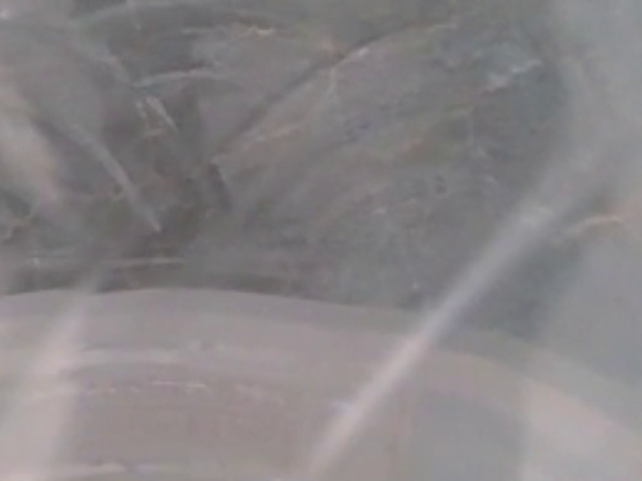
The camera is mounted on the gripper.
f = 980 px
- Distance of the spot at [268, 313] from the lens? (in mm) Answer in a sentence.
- Seen from the camera, the spot at [268, 313] lies at a depth of 141 millimetres.
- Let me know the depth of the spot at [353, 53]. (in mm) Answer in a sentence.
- By my estimate, the spot at [353, 53] is 142 millimetres from the camera.
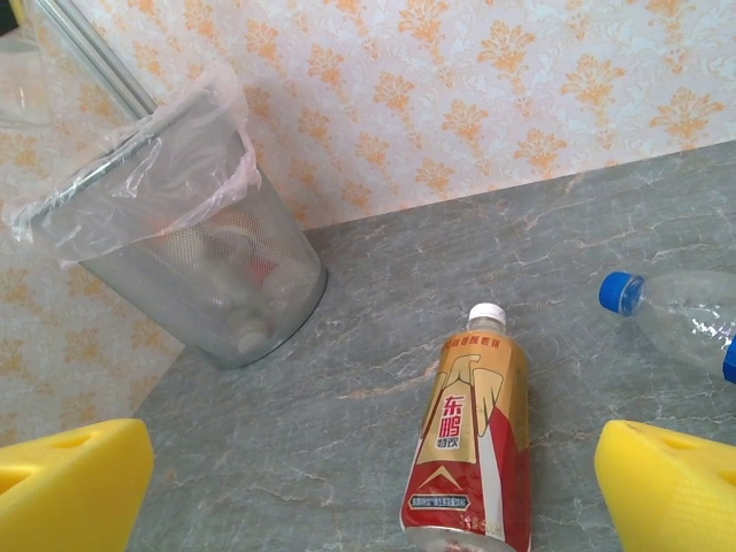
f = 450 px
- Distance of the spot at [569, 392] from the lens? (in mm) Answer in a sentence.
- Seen from the camera, the spot at [569, 392] lies at a depth of 328 millimetres.
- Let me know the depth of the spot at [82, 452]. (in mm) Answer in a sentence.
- By my estimate, the spot at [82, 452] is 74 millimetres from the camera.
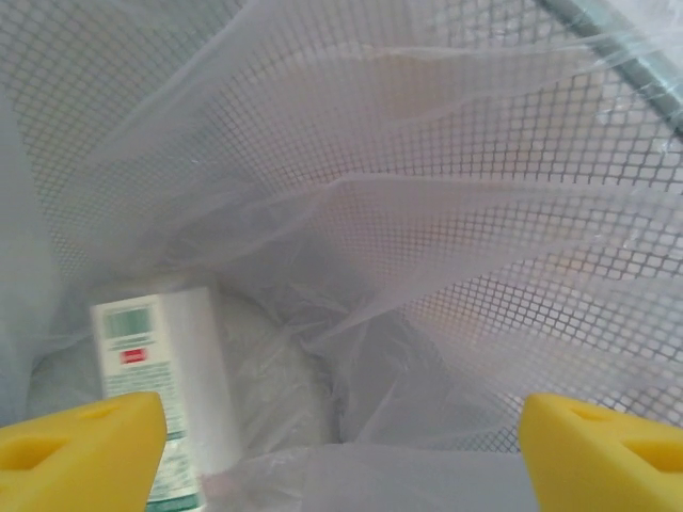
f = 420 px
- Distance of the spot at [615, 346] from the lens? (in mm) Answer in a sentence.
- Seen from the camera, the spot at [615, 346] lies at a depth of 116 millimetres.
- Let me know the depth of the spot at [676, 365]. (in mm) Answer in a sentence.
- By my estimate, the spot at [676, 365] is 105 millimetres from the camera.
